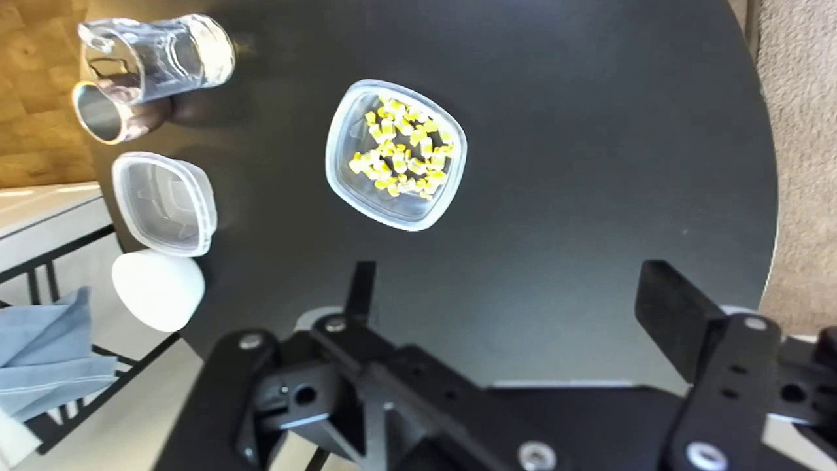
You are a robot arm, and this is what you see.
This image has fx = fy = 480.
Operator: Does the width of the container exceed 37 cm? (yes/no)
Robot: No.
